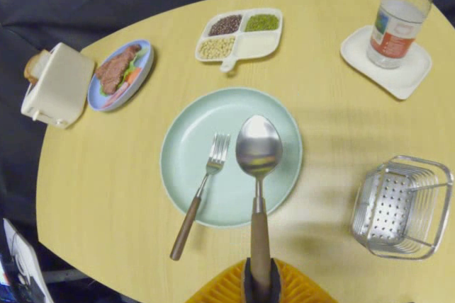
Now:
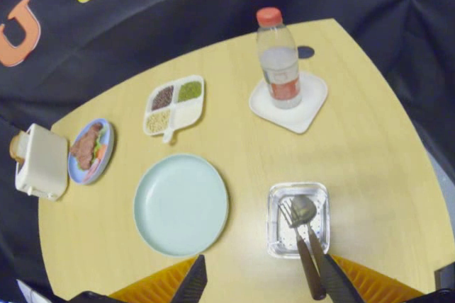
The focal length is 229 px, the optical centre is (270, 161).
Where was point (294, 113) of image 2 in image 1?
[393, 76]
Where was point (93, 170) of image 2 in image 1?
[117, 95]
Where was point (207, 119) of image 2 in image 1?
[282, 55]
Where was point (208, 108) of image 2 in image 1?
[284, 44]
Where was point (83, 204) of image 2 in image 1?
[97, 134]
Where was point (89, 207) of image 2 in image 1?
[101, 140]
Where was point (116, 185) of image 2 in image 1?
[143, 116]
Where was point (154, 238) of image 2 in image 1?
[177, 185]
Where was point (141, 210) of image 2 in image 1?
[172, 149]
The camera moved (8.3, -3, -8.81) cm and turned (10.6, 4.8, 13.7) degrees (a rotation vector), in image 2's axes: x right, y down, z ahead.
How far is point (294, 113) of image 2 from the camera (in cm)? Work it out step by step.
Same point in image 1: (393, 76)
Lens distortion: too large to triangulate
Estimated depth: about 41.4 cm
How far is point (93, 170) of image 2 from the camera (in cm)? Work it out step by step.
Same point in image 1: (117, 95)
Lens distortion: too large to triangulate
Estimated depth: about 43.5 cm
